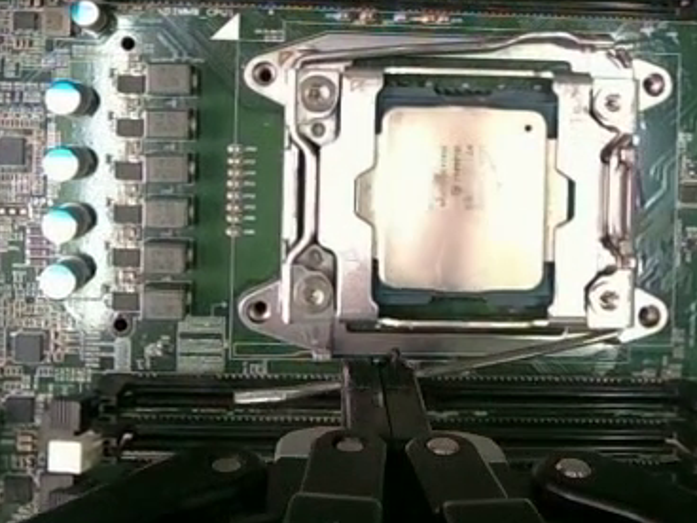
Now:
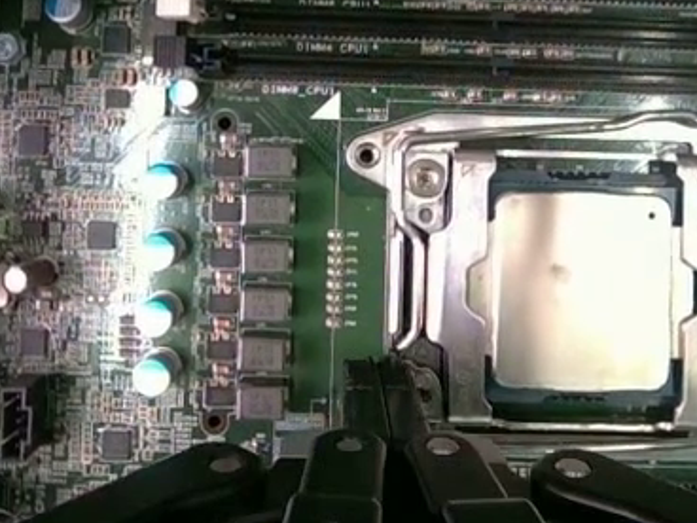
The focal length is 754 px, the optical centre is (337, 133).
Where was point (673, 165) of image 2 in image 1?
[549, 82]
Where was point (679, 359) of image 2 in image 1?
[552, 261]
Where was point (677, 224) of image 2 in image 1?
[552, 137]
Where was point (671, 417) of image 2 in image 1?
[545, 315]
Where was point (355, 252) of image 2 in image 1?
[253, 166]
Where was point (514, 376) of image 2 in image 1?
[400, 278]
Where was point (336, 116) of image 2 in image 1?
[235, 37]
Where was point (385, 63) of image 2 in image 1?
out of view
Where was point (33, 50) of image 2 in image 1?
out of view
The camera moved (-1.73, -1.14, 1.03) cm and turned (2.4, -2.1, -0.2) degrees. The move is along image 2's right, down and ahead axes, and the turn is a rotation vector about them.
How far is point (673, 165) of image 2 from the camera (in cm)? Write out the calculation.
Match in image 1: (549, 82)
Lens distortion: small
Without the rotation = (549, 82) rotated by (-2.4, 2.1, 0.2) degrees = (579, 114)
Parallax in x = 579 − 673 = -94 px
Pixels from centre = 579 − 337 = 242 px
Depth = (focal length × move right − pixels from centre × move ahead) / parallax = (754 × (-1.73) − 242 × 1.03) / (-94) = (-1304.42 − 249.26) / (-94) = -1553.68 / (-94) = 16.5 cm
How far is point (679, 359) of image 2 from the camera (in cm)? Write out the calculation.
Match in image 1: (552, 261)
Lens distortion: small
Without the rotation = (552, 261) rotated by (-2.4, 2.1, 0.2) degrees = (584, 296)
Parallax in x = 584 − 679 = -95 px
Pixels from centre = 584 − 337 = 247 px
Depth = (focal length × move right − pixels from centre × move ahead) / parallax = (754 × (-1.73) − 247 × 1.03) / (-95) = (-1304.42 − 254.41) / (-95) = -1558.83 / (-95) = 16.4 cm
